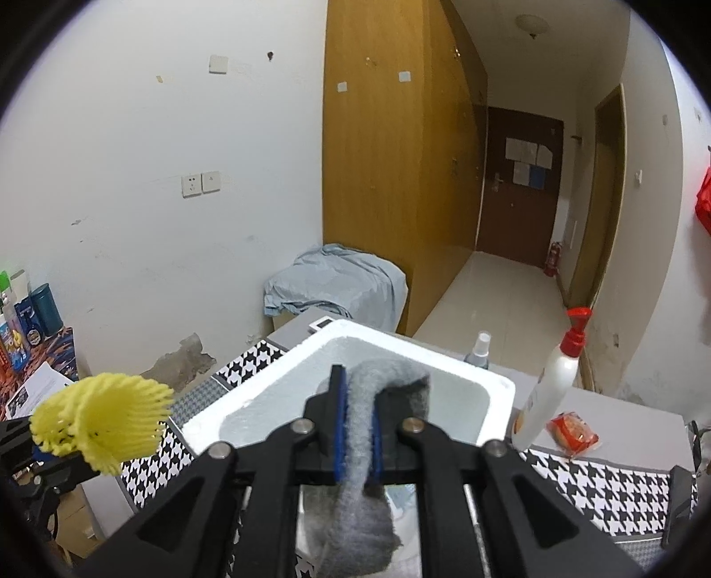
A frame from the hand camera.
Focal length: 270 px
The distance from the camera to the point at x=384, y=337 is 0.24 m.
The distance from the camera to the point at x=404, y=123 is 1.08 m.
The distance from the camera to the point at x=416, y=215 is 1.27 m.
